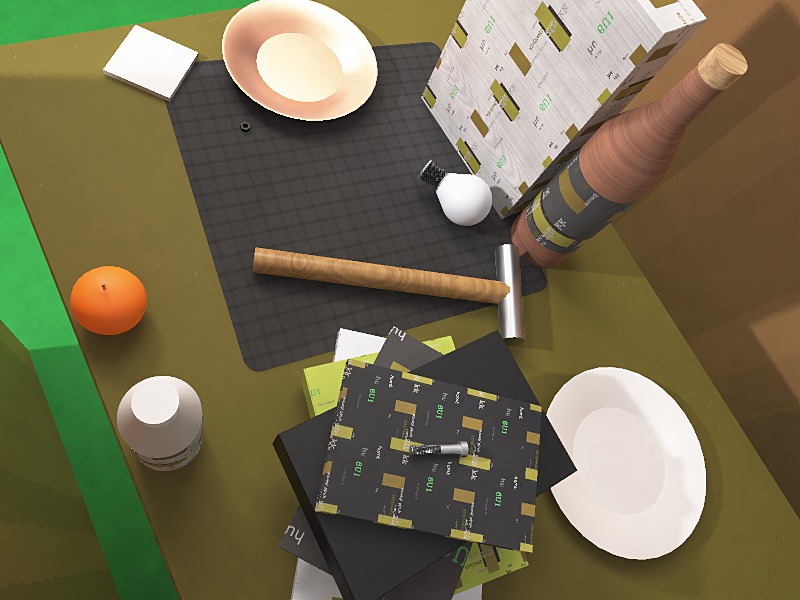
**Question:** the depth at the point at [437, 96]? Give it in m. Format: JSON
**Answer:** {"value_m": 0.730}

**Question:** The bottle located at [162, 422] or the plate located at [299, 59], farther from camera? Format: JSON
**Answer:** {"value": "plate"}

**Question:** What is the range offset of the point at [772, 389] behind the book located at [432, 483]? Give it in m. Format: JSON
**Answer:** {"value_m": 0.486}

